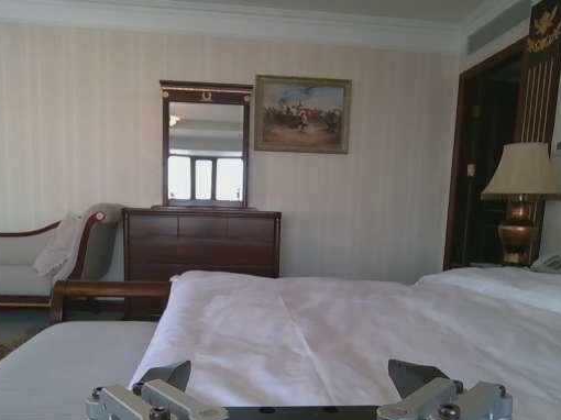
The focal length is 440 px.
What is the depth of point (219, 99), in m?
3.470
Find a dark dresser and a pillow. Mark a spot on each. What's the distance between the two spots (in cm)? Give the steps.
Dark dresser: at (168, 241), depth ≈ 316.1 cm
Pillow: at (56, 253), depth ≈ 306.0 cm
Gap across the image ≈ 78.0 cm
Depth gap = 316.1 - 306.0 = 10.1 cm
Distance = sqrt(gap across the image^2 + depth gap^2) = sqrt(78.0^2 + 10.1^2) = 78.7 cm
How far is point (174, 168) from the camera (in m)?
3.526
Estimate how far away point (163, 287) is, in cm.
175.2
